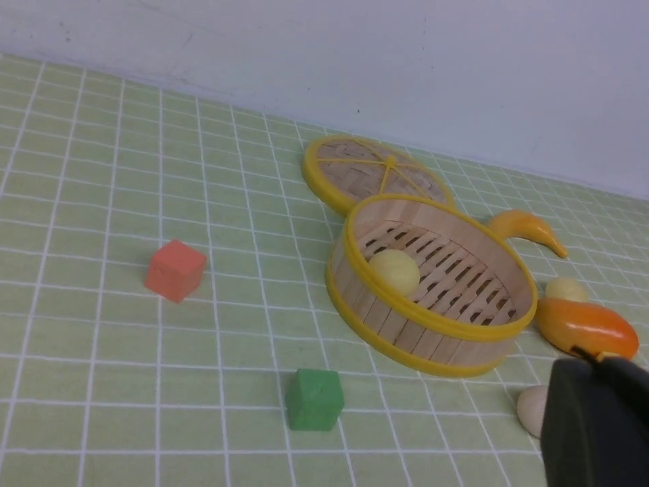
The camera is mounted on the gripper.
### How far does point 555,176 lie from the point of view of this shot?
113.0cm

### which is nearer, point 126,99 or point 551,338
Point 551,338

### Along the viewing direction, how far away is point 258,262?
64.2cm

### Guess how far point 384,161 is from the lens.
84.7cm

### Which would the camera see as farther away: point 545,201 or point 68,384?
Point 545,201

